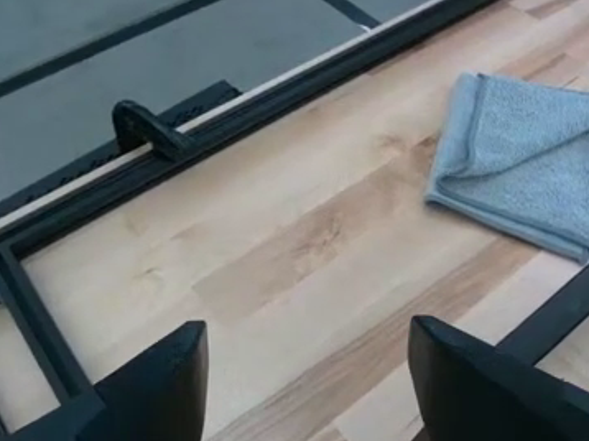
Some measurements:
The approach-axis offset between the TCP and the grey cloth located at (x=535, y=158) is 33.1 cm.
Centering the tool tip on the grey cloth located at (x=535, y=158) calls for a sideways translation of 21.3 cm to the right.
